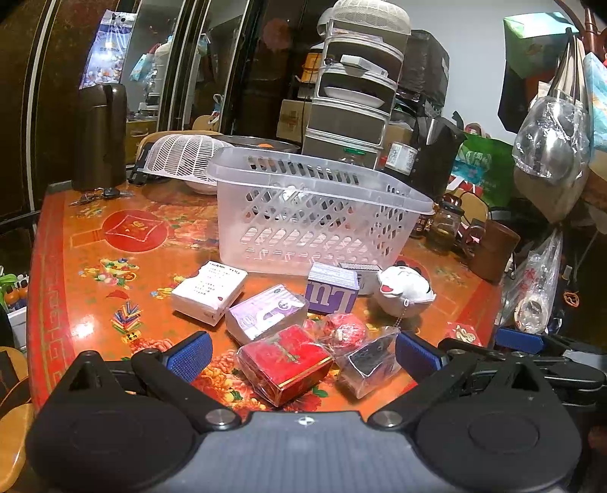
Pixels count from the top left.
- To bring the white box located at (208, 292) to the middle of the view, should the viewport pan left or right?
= left
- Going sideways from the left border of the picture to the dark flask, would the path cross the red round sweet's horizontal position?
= no
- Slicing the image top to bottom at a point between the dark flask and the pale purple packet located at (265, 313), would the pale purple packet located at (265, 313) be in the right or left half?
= right
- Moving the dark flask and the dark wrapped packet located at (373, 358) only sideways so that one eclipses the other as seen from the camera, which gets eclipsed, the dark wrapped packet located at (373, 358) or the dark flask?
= the dark flask
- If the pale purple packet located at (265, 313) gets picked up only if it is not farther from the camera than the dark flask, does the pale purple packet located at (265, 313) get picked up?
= yes
